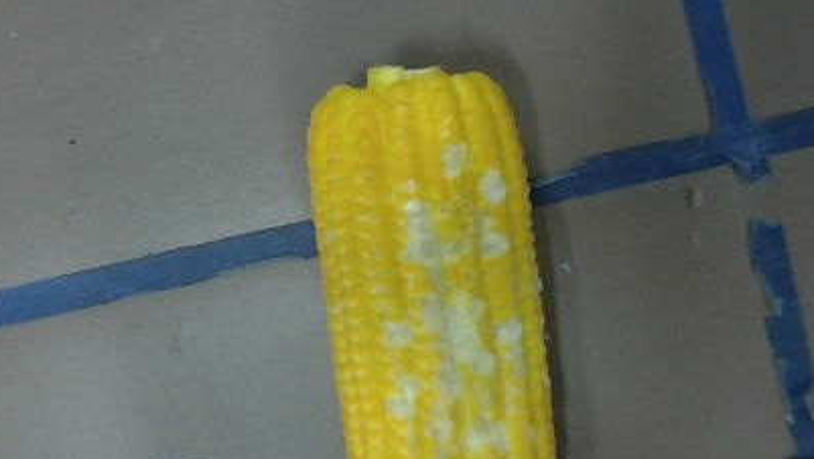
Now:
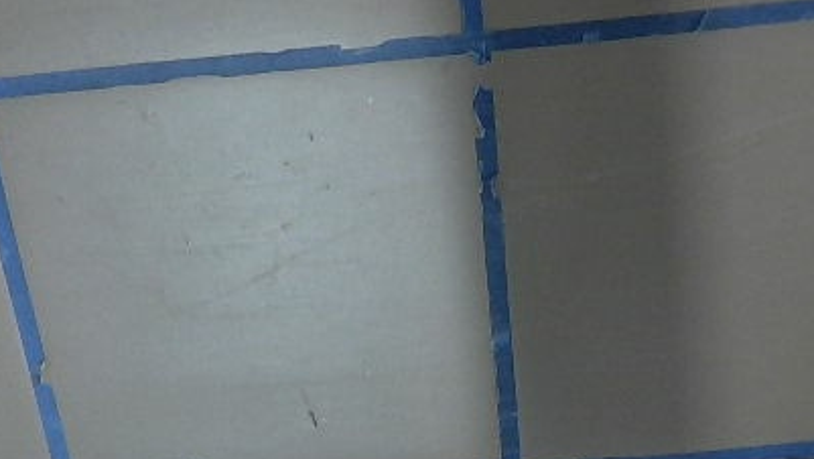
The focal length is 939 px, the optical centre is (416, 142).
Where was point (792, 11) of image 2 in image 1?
out of view
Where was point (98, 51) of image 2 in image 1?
[92, 240]
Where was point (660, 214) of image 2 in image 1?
out of view
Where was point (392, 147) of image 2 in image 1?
[616, 351]
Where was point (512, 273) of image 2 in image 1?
out of view
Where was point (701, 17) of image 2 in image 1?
out of view
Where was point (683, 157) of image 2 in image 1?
out of view
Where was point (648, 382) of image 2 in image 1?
out of view
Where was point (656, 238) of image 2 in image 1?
out of view
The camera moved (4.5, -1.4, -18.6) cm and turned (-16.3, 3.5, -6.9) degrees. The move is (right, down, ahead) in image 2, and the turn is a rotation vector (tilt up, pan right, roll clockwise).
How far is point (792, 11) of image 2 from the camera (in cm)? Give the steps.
Same point in image 1: out of view, so can't triangulate
Depth by eye: about 41.9 cm
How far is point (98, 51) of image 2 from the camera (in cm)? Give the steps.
Same point in image 1: (92, 240)
Lens distortion: small
With the camera's turn undone = (92, 240) rotated by (16.3, -3.5, 6.9) degrees = (27, -75)
Shift in y = -75 - 51 = -126 px
Pixels from centre = -75 - 142 = -217 px
Depth = (focal length * move down - pixels from centre * move ahead) / shift = (939 * (-1.4) - (-217) * (-18.6)) / (-126) = (-1314.6 - 4036.2) / (-126) = -5350.8 / (-126) = 42.5 cm
